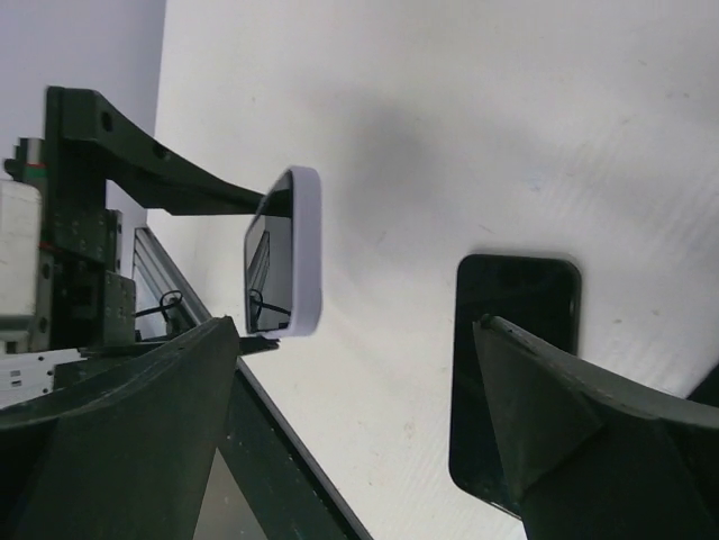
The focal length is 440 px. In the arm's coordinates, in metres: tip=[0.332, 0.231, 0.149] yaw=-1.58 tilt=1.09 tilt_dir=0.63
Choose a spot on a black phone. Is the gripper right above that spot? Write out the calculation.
Black phone: at (530, 291)
Going straight down, the gripper lands at: (533, 292)
Offset right in the picture ≈ -0.001 m
Offset up in the picture ≈ 0.001 m
Picture right, in the arm's axes = (cos(yaw), sin(yaw)) = (cos(-1.58), sin(-1.58)) = (-0.009, -1.000)
Picture up, in the arm's axes = (-sin(yaw), cos(yaw)) = (1.000, -0.009)
Move = offset right · picture right + offset up · picture up = -0.001 · (-0.009, -1.000) + 0.001 · (1.000, -0.009) = (0.001, 0.001) m
Target = tip + move = (0.332, 0.231) + (0.001, 0.001) = (0.333, 0.232) m
Length of the move = √(0.001² + 0.001²) = 0.001 m
Lined up (within 0.02 m)? 0.001 < 0.02, so yes
